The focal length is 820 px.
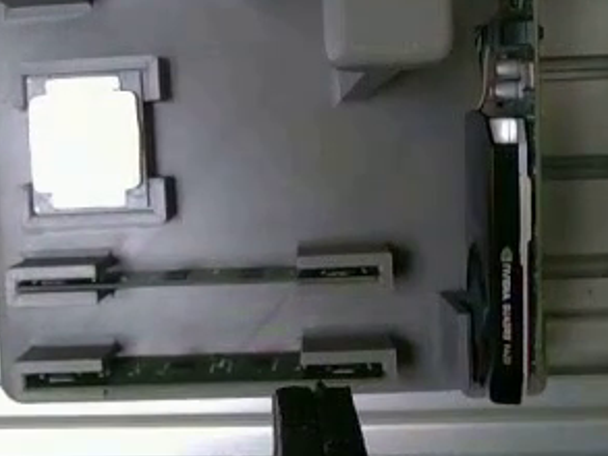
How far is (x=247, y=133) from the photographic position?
1.040 ft

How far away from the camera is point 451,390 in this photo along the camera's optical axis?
12.94 inches

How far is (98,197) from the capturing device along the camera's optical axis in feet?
1.01

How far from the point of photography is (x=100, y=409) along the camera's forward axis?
33.8 centimetres

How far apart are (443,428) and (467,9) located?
0.17 metres

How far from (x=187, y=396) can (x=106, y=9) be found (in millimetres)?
158

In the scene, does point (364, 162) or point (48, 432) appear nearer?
point (364, 162)

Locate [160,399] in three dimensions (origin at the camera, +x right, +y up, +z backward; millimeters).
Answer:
(-56, -67, -322)

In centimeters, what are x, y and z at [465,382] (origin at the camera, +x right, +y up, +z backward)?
(5.6, -5.3, -29.0)

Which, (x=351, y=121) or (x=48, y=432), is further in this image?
(x=48, y=432)

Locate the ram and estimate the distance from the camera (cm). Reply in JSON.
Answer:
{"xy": [202, 363], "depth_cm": 31.9}

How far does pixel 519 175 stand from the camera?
24.6 centimetres

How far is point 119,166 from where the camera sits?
1.003 ft

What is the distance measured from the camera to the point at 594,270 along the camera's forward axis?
1.089 feet

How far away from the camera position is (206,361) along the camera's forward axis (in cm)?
32.1

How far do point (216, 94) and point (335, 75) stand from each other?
46mm

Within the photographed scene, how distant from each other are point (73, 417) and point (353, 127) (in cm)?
16.6

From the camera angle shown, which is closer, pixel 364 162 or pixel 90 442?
pixel 364 162
